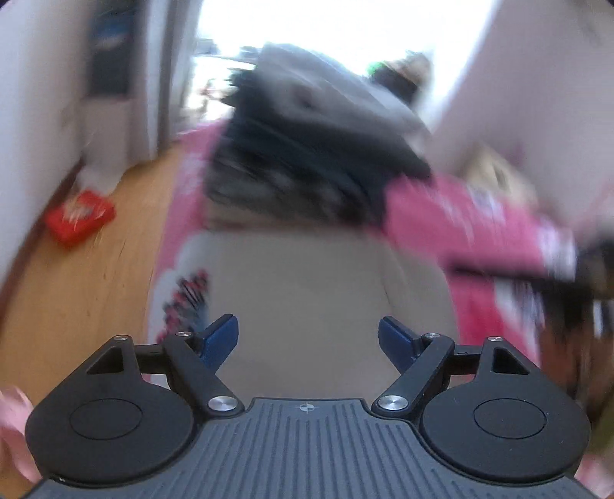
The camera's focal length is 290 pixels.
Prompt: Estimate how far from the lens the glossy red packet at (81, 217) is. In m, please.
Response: Looks like 0.741 m.

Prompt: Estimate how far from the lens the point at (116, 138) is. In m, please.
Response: Looks like 0.940 m.

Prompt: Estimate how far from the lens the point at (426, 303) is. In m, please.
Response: Looks like 0.278 m.

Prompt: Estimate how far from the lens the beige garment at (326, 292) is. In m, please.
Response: Looks like 0.248 m.

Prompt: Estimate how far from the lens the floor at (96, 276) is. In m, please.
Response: Looks like 0.693 m.

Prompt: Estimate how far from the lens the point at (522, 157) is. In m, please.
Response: Looks like 1.297 m.

